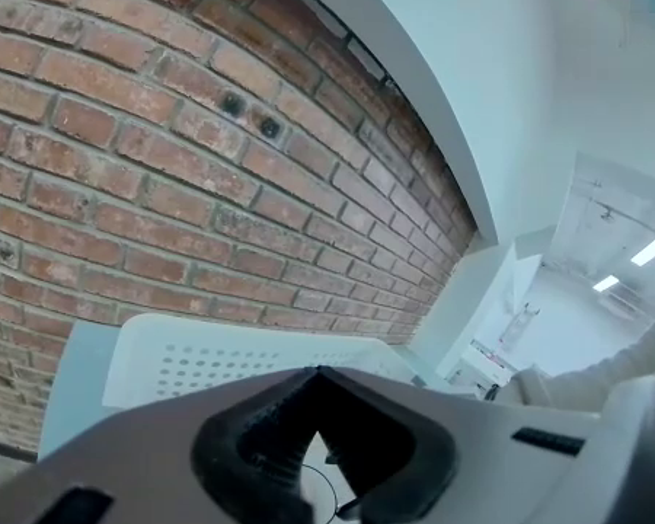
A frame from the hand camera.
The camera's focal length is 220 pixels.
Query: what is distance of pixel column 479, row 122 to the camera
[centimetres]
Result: 42.4 cm.
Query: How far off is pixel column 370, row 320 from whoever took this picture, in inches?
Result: It's about 30.3 in away.
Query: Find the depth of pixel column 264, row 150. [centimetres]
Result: That's 34.1 cm.
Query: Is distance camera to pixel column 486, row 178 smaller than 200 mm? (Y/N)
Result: N
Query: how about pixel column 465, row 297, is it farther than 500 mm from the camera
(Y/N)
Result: Y
